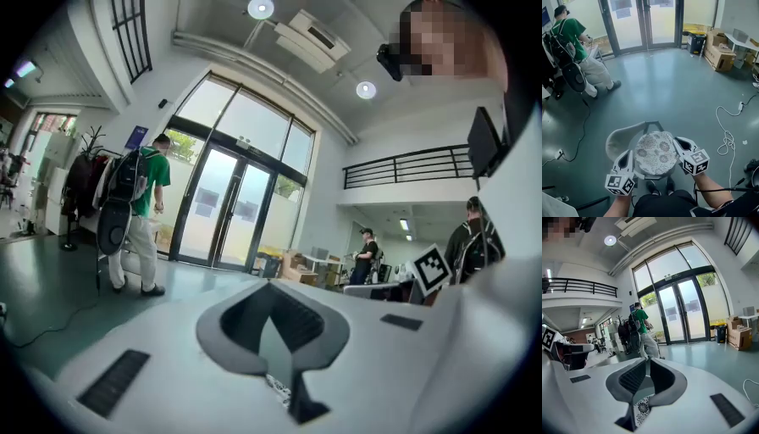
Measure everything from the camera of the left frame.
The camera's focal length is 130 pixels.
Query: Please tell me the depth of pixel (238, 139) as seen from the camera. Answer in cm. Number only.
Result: 242.4
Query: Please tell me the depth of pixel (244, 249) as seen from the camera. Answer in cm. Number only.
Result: 265.1
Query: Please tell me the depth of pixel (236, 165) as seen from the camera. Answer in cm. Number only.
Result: 250.2
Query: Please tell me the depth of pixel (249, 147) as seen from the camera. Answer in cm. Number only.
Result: 256.4
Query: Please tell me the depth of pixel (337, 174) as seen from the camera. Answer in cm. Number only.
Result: 357.6
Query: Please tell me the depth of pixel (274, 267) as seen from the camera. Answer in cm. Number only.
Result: 258.1
